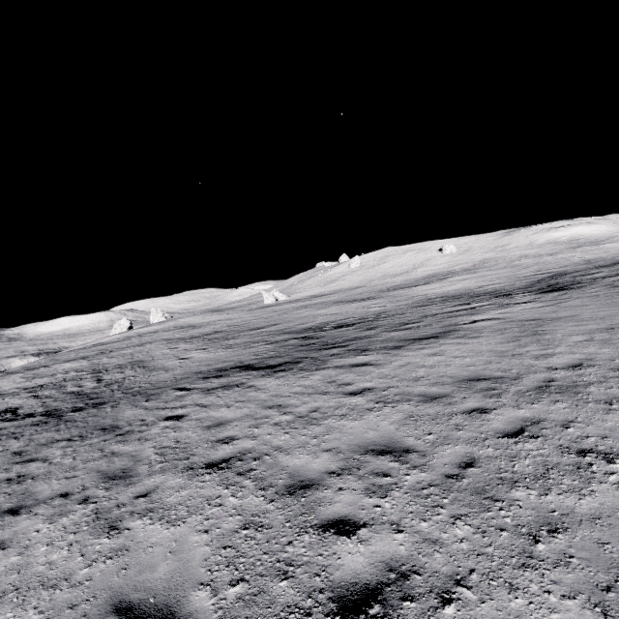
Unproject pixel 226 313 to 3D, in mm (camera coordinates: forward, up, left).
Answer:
(61469, -864, 16424)

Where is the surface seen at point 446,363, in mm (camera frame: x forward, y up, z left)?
(10164, -1763, -4494)

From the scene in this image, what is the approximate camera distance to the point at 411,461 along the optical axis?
5.36m

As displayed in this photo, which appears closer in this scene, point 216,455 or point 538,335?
point 216,455

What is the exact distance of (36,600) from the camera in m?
3.95

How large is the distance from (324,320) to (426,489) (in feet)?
77.1

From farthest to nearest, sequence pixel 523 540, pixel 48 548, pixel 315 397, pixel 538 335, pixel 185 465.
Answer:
1. pixel 538 335
2. pixel 315 397
3. pixel 185 465
4. pixel 48 548
5. pixel 523 540

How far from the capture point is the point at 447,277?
4791 centimetres

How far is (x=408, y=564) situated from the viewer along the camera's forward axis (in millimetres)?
3512

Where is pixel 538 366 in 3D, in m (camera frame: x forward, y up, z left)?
(8.48, -1.55, -6.27)

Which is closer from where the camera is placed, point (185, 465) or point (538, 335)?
point (185, 465)

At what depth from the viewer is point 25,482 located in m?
7.23

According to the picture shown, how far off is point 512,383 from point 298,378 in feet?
22.1

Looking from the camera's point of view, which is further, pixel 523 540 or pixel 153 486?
pixel 153 486

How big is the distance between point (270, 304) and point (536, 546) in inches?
2551

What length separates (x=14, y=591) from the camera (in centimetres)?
414

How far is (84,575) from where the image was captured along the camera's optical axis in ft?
13.8

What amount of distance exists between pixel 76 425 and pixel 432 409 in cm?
1176

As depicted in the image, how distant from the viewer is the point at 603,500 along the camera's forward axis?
387 centimetres

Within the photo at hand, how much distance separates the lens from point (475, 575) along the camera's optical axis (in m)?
3.25

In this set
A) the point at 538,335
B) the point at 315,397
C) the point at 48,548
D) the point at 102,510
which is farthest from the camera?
the point at 538,335

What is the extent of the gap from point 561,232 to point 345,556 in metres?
82.2

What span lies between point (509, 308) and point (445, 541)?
17.1m
